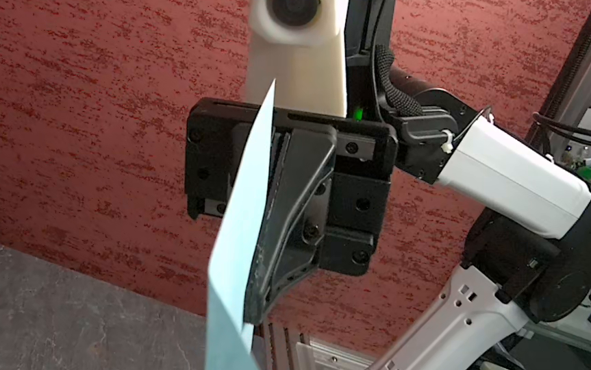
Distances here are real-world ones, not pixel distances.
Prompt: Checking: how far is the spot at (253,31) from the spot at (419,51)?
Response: 57.9 cm

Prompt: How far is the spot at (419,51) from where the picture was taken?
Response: 72.2 cm

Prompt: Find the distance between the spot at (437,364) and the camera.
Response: 48.9 cm

